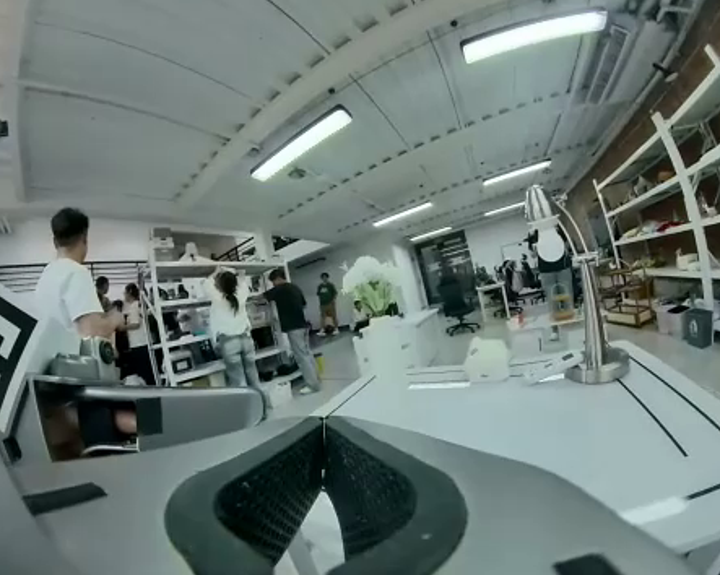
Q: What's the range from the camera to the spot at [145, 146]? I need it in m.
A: About 1.670 metres from the camera.
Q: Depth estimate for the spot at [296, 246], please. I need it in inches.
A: Maybe 208.7 inches.
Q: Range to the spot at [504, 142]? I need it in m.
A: 3.390 metres, roughly.
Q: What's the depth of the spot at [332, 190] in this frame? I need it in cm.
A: Depth: 392.7 centimetres.
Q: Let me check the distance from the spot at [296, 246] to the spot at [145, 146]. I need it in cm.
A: My estimate is 371.3 centimetres.
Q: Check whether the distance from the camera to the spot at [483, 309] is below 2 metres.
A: No.
